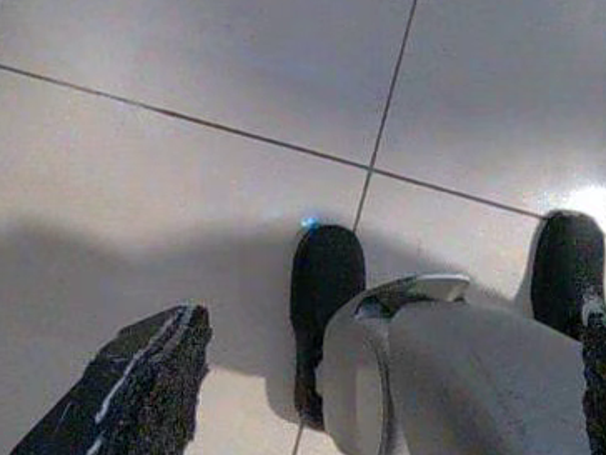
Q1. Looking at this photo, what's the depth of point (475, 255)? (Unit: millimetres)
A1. 657 mm.

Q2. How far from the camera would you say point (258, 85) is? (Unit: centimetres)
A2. 62.0 cm.

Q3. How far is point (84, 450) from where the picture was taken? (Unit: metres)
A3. 0.076 m.

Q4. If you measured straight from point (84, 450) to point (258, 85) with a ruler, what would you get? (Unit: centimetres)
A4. 56.6 cm.

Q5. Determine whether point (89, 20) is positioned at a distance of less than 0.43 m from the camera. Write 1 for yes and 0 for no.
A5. 0

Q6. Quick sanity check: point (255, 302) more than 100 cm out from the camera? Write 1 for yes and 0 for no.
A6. 0

